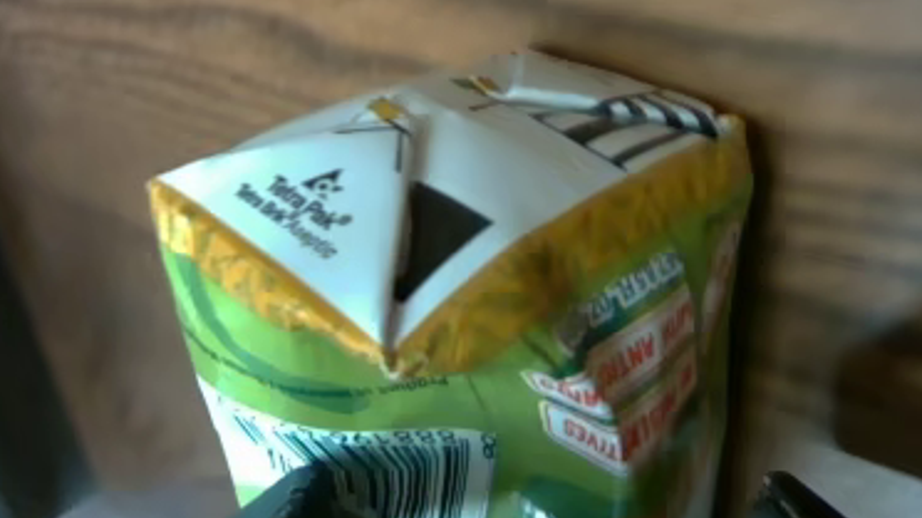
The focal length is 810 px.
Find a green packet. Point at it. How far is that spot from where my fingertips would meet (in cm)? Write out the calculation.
Where the fingertips would meet: at (538, 514), depth ≈ 9.5 cm
Green packet: at (452, 251), depth ≈ 7.4 cm
Forward = object depth − fingertip depth = 7.4 − 9.5 = -2.1 cm
Right of the fingertips ≈ -0.8 cm
Down from the fingertips ≈ -3.2 cm
Straight-line distance = √(forward² + right² + down²) = √((-2.1)² + (-0.8)² + (-3.2)²) = 3.9 cm
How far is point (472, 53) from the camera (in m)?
0.122
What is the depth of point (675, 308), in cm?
8.4
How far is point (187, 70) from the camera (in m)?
0.191
